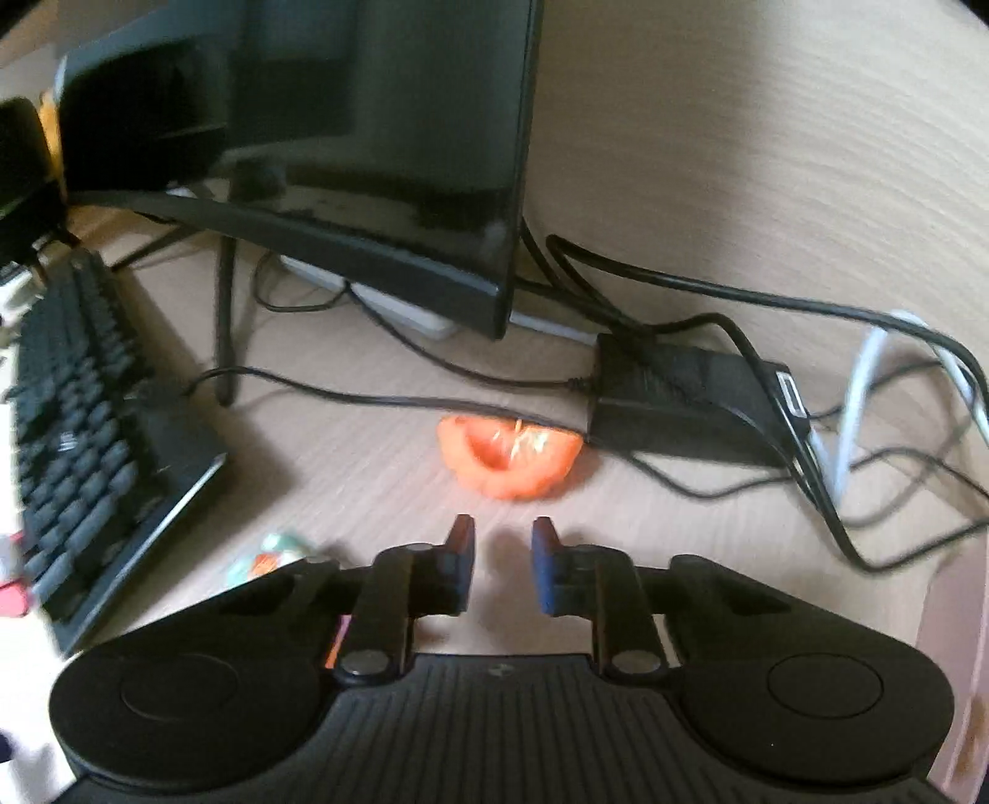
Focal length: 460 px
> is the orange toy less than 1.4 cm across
no
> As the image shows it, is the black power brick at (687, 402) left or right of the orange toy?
right
